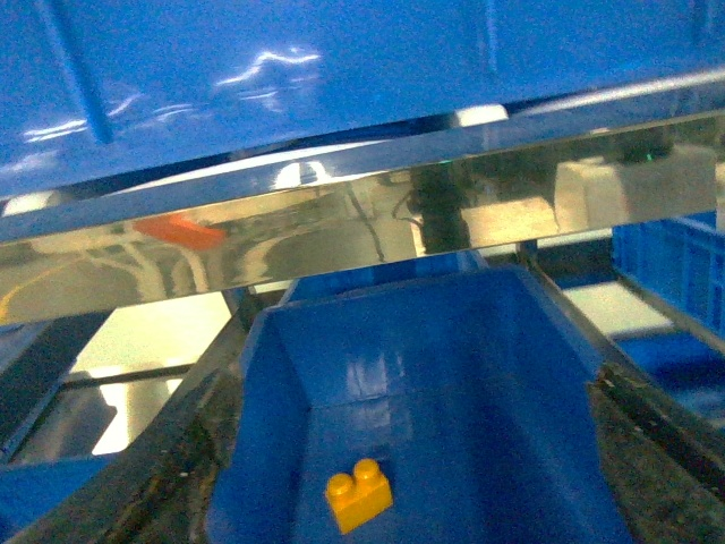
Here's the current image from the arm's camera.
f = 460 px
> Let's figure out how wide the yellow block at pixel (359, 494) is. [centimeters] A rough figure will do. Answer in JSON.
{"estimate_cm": 7}
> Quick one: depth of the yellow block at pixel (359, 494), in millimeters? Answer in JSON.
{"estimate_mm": 471}
